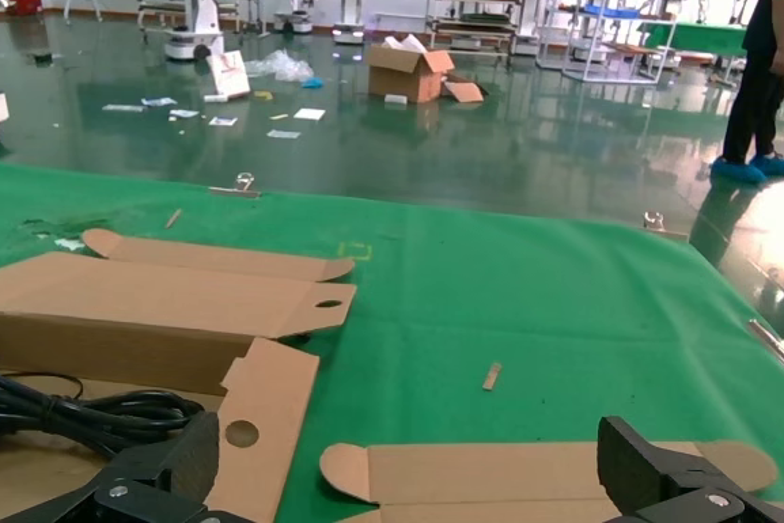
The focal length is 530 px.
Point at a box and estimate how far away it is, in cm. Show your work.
Location: (408, 74)
Edge pixels: (370, 71), (441, 77)
Size in the image = √((441 − 370)² + (77 − 71)²) = 71 px
Real size ≈ 56.6 cm
Depth = focal length × real size / size in the image = 530 × 56.6 / 71 = 422.5 cm
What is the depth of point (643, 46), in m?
4.989
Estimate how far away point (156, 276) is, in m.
0.514
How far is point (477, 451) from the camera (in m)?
0.371
